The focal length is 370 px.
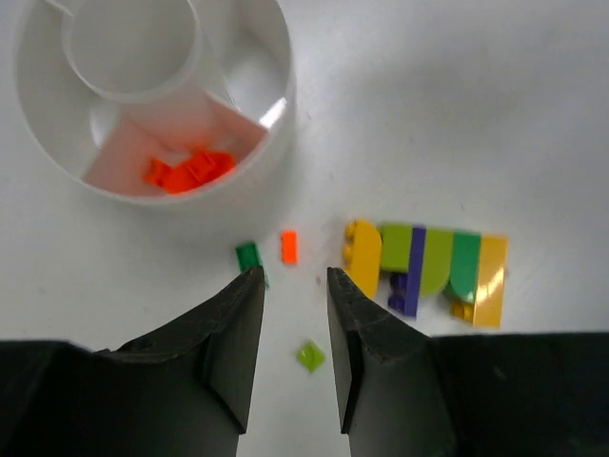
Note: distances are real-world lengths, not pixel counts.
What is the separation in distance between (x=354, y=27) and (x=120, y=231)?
0.243 meters

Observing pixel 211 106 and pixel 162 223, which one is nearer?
pixel 211 106

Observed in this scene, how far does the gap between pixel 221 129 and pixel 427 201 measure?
0.528 ft

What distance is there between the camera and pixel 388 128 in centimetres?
28.9

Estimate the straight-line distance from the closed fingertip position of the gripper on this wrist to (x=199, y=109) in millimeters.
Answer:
118

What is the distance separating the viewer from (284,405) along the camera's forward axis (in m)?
0.276

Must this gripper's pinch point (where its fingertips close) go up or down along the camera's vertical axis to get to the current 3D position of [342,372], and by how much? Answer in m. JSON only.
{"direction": "down", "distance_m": 0.020}

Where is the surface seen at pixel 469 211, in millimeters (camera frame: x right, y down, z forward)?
(125, -17, 286)

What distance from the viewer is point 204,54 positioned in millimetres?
189

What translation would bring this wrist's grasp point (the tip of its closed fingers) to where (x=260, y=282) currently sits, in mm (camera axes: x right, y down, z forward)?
(-14, 4, 8)

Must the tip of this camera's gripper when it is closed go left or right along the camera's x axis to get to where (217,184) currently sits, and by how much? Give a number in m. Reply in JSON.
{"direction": "left", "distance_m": 0.040}

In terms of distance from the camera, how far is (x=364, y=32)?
29.3 centimetres

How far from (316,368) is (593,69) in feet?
1.050

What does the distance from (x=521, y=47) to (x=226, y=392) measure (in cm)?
33.6

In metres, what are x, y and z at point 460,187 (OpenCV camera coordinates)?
(0.118, -0.036, 0.287)

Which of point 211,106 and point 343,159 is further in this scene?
point 343,159

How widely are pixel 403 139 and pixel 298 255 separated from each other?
4.79 inches

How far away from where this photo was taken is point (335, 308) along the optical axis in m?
0.111

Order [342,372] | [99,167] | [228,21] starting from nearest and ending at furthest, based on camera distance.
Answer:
1. [342,372]
2. [99,167]
3. [228,21]

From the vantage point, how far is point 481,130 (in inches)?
11.40

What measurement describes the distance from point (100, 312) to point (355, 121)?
0.243 meters

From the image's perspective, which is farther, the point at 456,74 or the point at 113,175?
the point at 456,74

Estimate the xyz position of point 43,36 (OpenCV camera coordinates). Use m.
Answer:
(-0.153, -0.114, 0.214)

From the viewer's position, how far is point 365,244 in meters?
0.253

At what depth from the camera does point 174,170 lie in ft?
0.813

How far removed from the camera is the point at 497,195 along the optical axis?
0.940 ft

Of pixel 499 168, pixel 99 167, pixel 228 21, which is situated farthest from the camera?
pixel 499 168
